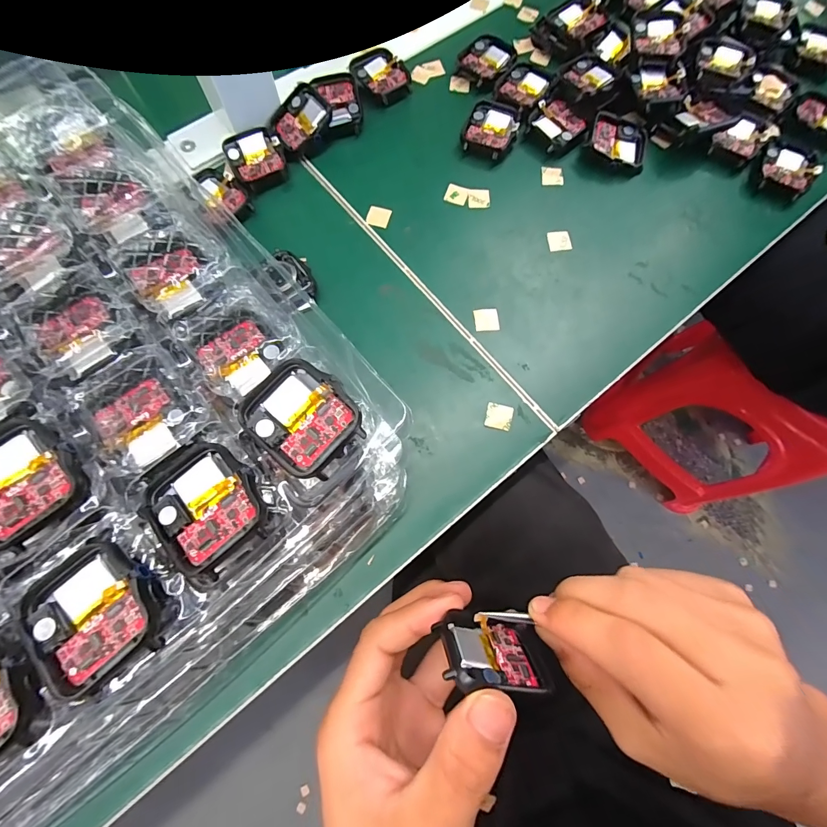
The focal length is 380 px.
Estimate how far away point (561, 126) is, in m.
0.280
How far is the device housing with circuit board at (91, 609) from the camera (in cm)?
13.5
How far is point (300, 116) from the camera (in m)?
0.274
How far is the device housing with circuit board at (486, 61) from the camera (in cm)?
30.4
